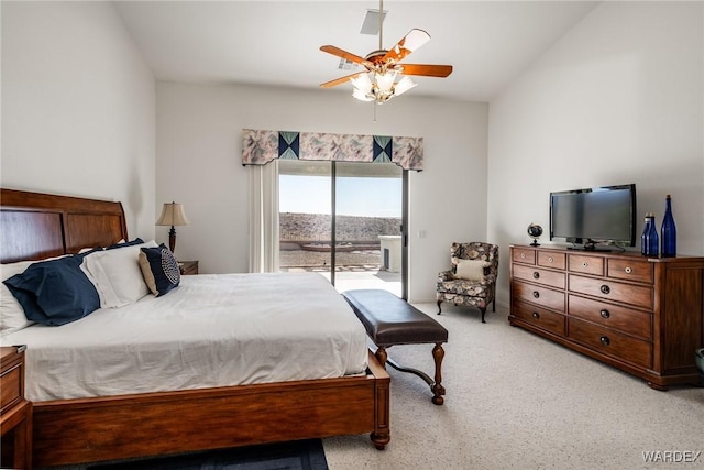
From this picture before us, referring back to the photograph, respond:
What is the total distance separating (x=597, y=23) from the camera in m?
3.54

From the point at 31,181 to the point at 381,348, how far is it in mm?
2430

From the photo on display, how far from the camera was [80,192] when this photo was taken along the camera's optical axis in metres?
2.77

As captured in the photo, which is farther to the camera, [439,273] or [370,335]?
[439,273]

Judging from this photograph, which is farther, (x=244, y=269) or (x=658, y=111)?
(x=244, y=269)

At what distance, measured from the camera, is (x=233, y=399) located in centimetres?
172

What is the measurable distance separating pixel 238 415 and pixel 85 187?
91.4 inches

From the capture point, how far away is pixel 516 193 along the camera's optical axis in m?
4.82

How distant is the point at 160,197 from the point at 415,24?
374 cm

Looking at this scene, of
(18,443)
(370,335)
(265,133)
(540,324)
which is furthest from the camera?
(265,133)

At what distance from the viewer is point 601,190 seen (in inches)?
129

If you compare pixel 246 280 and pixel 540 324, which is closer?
pixel 246 280

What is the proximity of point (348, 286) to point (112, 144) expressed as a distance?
3.48 meters

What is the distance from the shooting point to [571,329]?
335 centimetres

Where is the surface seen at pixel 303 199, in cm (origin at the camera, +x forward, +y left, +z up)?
(515, 72, 52)

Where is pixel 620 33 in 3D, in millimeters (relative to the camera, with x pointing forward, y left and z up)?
(3309, -2529, 1893)

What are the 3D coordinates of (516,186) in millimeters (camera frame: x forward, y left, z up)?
(4820, -2253, 663)

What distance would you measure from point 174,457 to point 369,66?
271cm

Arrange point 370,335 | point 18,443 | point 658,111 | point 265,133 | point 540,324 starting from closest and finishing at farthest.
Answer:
point 18,443 → point 370,335 → point 658,111 → point 540,324 → point 265,133

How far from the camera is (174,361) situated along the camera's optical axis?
1.67 m

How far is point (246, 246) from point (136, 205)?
1408 millimetres

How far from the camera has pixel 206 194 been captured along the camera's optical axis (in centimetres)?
476

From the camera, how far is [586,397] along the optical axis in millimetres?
2465
